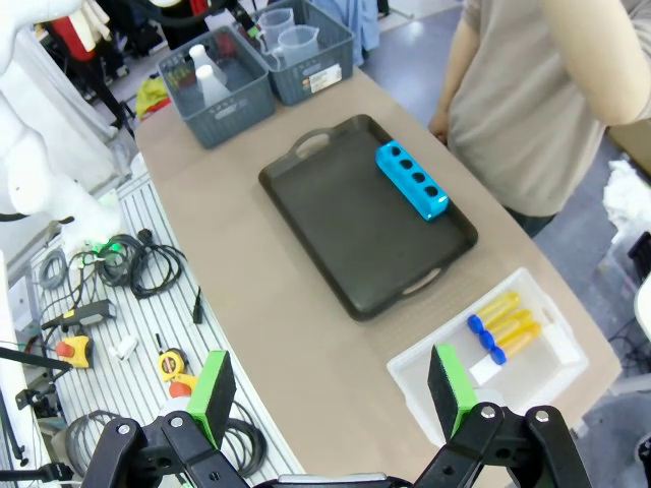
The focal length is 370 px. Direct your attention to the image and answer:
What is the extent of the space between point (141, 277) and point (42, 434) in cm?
57.5

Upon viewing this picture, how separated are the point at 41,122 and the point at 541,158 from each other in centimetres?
206.8

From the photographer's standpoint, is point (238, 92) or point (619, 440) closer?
point (238, 92)

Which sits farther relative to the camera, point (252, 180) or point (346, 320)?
point (252, 180)

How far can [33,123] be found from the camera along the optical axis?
135.2 cm

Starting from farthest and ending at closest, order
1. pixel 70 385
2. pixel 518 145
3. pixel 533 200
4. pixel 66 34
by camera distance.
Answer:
pixel 66 34 → pixel 70 385 → pixel 533 200 → pixel 518 145

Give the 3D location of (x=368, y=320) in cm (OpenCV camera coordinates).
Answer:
(7.5, 12.4, 64.5)

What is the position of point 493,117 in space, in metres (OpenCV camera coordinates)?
(0.332, -0.264, 0.648)

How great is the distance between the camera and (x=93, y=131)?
6.210ft

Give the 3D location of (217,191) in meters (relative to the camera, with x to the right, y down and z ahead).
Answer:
(-0.244, -0.133, 0.797)

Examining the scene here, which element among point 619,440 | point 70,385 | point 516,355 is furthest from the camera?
point 619,440

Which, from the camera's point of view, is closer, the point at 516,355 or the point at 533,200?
the point at 516,355

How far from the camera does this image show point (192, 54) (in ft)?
2.62

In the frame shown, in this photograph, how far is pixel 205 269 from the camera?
0.72m

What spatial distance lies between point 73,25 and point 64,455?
1.82 m

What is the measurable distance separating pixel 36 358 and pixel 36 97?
142.5 centimetres

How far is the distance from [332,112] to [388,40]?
1834 millimetres

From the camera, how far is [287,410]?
0.60m

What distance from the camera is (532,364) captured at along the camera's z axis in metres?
0.57

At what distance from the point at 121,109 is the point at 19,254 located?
1191 mm

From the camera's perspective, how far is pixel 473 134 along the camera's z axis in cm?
73.3

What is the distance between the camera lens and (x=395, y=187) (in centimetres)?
73.8

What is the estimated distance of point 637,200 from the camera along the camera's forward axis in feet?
4.81
